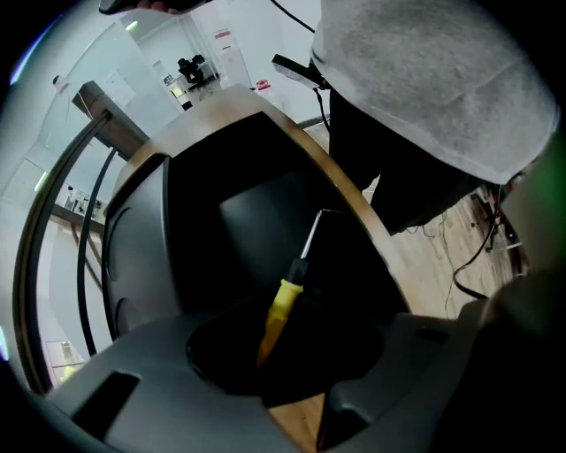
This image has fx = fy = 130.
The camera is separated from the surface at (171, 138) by 24.8 centimeters.
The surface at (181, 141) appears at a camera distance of 22.8 centimeters.
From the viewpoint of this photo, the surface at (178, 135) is 24.2 centimeters away.
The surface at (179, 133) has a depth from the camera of 24.4 centimeters.
